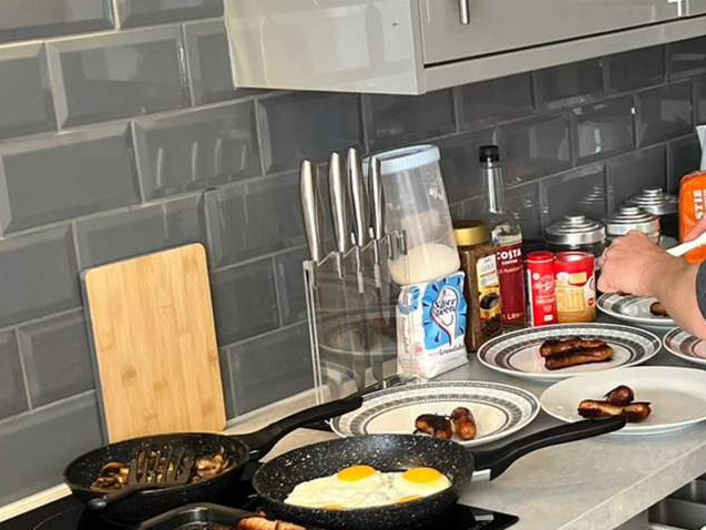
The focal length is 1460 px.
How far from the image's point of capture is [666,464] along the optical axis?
171cm

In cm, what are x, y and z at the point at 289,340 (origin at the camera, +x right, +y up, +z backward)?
(-9, -11, -210)

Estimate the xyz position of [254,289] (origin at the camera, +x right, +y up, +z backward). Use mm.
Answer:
(-131, -34, -2048)

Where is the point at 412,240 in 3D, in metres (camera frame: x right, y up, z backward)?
(0.09, 0.04, -2.11)

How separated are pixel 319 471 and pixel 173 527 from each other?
0.58 ft

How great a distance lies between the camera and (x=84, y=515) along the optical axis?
1755 mm

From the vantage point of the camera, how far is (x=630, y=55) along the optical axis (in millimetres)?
2660

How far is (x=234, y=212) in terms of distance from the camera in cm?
201

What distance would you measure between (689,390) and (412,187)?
0.49 metres

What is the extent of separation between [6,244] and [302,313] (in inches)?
18.5

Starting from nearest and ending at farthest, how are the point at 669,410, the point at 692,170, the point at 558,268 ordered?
the point at 669,410 → the point at 558,268 → the point at 692,170

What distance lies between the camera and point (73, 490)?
1.71 m

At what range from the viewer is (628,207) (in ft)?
8.36

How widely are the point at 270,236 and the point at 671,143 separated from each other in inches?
41.5

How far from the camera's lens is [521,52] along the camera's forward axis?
1941mm

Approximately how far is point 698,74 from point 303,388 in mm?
1167

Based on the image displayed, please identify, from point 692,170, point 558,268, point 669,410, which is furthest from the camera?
point 692,170

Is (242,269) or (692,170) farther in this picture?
(692,170)

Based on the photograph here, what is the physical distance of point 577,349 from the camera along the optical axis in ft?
6.88

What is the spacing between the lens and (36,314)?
183 centimetres

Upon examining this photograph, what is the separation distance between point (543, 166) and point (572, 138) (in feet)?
0.32
